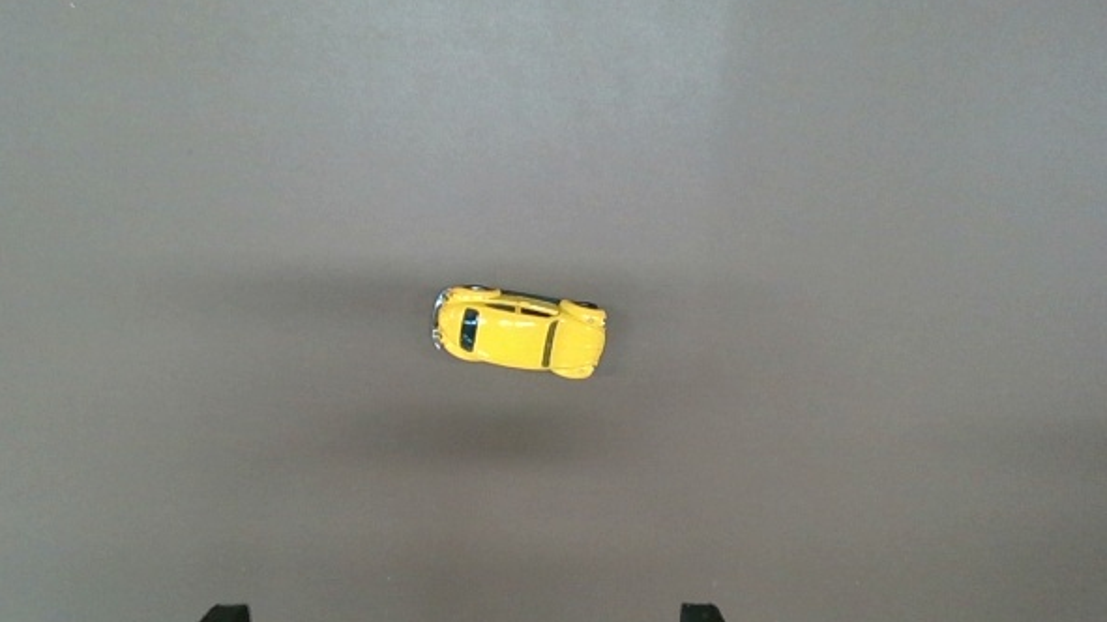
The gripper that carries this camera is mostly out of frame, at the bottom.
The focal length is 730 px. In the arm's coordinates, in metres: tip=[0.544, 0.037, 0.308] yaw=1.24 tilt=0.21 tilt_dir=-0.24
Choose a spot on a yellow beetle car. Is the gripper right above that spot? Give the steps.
Yellow beetle car: at (514, 328)
Spot straight below the gripper: (486, 309)
Gap right in the picture ≈ 0.017 m
Gap up in the picture ≈ -0.011 m
Picture right, in the arm's axes = (cos(yaw), sin(yaw)) = (cos(1.24), sin(1.24)) = (0.325, 0.946)
Picture up, in the arm's axes = (-sin(yaw), cos(yaw)) = (-0.946, 0.325)
Move = gap right × picture right + gap up × picture up = 0.017 × (0.325, 0.946) + (-0.011) × (-0.946, 0.325) = (0.016, 0.013) m
New position = tip + move = (0.544, 0.037) + (0.016, 0.013) = (0.560, 0.050) m
Length of the move = √(0.016² + 0.013²) = 0.021 m
Lined up (within 0.02 m)? 0.021 ≥ 0.02, so no
